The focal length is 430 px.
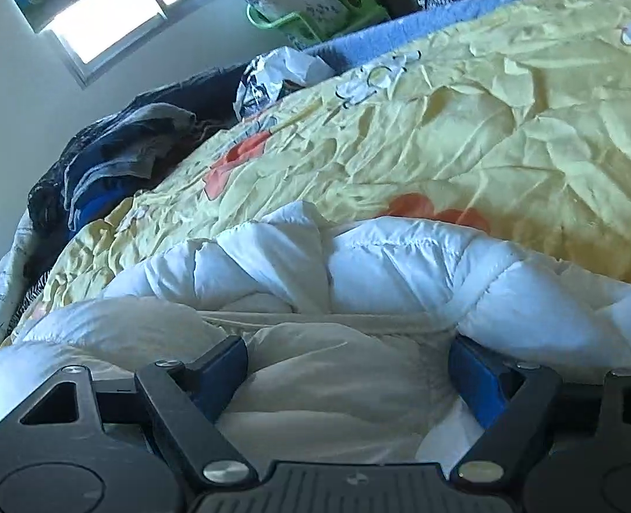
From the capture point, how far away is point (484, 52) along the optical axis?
13.28 inches

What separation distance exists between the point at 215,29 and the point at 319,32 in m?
0.618

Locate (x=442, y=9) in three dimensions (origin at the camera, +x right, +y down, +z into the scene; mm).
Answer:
(158, -321, 481)

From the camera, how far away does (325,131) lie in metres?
0.393

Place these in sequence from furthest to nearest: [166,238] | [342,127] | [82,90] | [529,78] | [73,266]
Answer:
[82,90], [73,266], [166,238], [342,127], [529,78]

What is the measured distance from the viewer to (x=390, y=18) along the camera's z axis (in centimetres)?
187.6

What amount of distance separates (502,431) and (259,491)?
0.138 ft

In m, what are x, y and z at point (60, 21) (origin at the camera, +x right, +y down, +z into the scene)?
(-1.278, -1.118, 1.626)

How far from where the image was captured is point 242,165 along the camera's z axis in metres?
0.425

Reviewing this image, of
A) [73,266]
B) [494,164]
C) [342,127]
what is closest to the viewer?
[494,164]

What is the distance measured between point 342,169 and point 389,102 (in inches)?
3.58

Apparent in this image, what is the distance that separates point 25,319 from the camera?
654 mm

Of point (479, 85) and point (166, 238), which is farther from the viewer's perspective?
point (166, 238)

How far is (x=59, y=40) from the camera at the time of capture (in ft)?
5.366

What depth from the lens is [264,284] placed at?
0.543 feet

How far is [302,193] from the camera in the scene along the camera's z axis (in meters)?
0.327

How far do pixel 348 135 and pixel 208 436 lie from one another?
323 millimetres

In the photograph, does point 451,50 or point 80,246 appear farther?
point 80,246

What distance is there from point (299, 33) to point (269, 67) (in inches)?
52.49

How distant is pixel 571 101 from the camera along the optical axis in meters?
0.218

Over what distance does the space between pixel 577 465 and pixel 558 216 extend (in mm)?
142

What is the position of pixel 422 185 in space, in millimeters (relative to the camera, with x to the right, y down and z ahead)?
(61, -41, 243)

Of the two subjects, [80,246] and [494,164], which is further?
[80,246]
